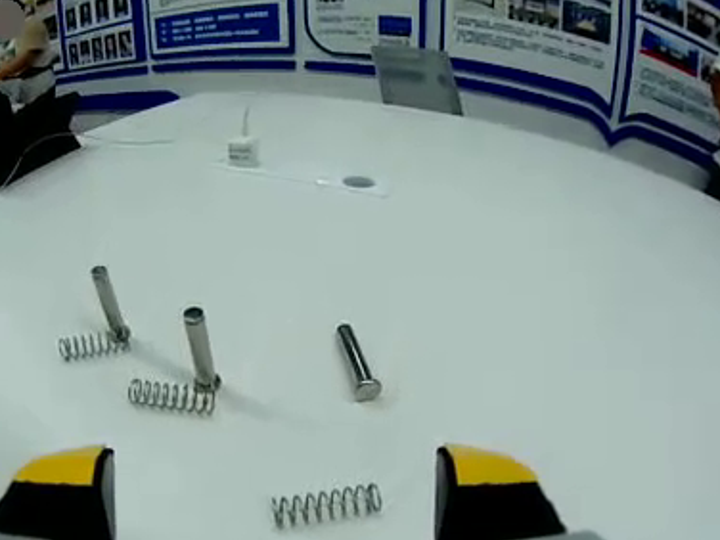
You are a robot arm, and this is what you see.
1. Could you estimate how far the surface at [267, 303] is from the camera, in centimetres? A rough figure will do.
30 centimetres
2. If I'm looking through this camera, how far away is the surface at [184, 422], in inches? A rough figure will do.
8 inches
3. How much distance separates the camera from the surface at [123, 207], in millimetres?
420 millimetres
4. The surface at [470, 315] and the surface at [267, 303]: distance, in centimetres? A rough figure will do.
16 centimetres
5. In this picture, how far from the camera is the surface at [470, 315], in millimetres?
309 millimetres
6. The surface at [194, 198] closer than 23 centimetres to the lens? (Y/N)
N
